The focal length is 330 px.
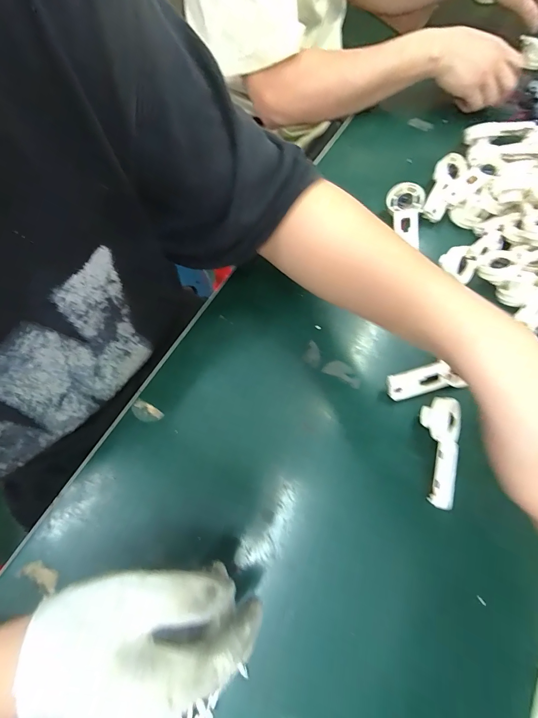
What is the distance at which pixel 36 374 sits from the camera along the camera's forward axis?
287 millimetres

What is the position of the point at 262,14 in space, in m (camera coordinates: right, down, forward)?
(-0.008, -0.418, 0.398)

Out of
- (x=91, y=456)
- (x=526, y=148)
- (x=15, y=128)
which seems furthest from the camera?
(x=526, y=148)

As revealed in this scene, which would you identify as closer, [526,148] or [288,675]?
[288,675]

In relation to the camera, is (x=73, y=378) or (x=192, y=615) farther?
(x=73, y=378)

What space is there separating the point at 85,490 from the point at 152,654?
0.157m

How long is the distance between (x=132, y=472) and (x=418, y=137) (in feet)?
1.909

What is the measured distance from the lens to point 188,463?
11.79 inches

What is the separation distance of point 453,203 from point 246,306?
11.05 inches

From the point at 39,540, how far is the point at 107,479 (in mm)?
64

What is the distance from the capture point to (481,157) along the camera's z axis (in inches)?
16.55

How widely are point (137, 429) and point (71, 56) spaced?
0.259m

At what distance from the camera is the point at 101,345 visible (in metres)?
0.338

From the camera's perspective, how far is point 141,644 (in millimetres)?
174

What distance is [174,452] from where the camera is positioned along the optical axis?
0.992ft

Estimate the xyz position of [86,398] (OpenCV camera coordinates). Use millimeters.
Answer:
(-178, 39, 320)

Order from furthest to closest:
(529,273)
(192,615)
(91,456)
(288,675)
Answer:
(529,273), (91,456), (288,675), (192,615)

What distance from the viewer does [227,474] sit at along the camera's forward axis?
0.297 meters

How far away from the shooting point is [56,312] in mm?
269

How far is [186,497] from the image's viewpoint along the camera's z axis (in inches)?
11.36

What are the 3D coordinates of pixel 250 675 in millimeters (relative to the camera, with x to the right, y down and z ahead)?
(-14, 232, 241)

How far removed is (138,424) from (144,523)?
8.4cm

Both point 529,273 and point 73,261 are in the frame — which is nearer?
point 73,261
